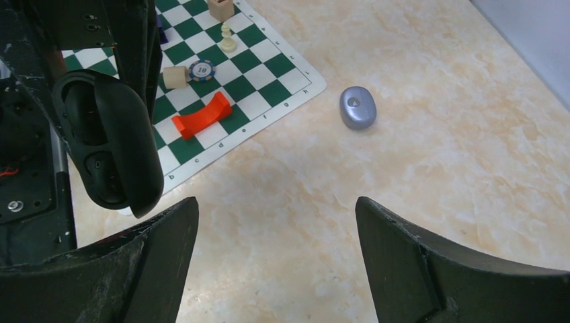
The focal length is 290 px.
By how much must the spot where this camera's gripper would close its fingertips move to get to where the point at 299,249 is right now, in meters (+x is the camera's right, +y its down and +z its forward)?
(0.021, 0.080, 0.193)

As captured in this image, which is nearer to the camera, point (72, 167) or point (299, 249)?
point (299, 249)

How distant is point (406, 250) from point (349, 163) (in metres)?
0.304

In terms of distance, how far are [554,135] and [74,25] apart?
1.889ft

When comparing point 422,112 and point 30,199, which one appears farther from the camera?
point 422,112

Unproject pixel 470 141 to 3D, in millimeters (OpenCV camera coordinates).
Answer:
(265, -31, 411)

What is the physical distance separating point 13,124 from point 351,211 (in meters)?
0.412

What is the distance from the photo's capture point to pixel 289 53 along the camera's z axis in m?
0.459

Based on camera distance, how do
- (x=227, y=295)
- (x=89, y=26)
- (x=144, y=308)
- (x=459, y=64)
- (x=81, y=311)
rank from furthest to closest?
(x=459, y=64)
(x=227, y=295)
(x=89, y=26)
(x=144, y=308)
(x=81, y=311)

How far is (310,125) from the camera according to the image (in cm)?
41.0

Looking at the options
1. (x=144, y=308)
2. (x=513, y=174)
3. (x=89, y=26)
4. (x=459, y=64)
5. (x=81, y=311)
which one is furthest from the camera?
(x=459, y=64)

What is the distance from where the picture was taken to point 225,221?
35.2 centimetres

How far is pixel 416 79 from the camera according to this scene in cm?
45.1

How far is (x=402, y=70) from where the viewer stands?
0.457 m

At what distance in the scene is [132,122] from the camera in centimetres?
11.7

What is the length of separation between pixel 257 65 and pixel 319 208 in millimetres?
239

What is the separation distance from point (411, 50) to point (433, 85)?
0.073 m

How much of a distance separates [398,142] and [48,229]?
0.452 m

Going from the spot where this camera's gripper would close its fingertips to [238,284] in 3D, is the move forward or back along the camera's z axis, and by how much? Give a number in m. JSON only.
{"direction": "forward", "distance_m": 0.175}

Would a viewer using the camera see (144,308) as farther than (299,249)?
No

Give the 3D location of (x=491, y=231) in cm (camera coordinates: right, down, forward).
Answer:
(25.9, 8.5, 36.1)

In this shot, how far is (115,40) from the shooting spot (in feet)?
0.417

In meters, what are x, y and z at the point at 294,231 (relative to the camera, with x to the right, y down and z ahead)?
(0.011, 0.081, 0.351)

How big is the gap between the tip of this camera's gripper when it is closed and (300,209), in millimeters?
217

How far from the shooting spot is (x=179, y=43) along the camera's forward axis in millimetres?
457

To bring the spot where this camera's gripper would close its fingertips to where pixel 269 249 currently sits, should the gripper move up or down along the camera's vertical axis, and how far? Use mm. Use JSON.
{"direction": "down", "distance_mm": 81}

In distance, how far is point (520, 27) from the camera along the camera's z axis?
49.3cm
